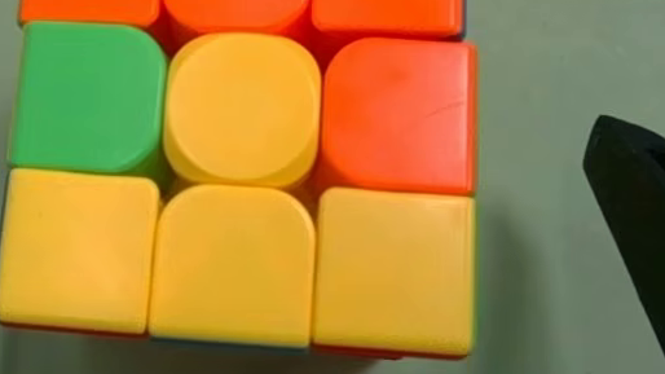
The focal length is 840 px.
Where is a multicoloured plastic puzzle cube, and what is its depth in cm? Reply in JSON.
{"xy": [250, 70], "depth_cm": 9.9}
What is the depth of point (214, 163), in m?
0.097
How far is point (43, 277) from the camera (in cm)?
9.6
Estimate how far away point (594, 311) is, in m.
0.145
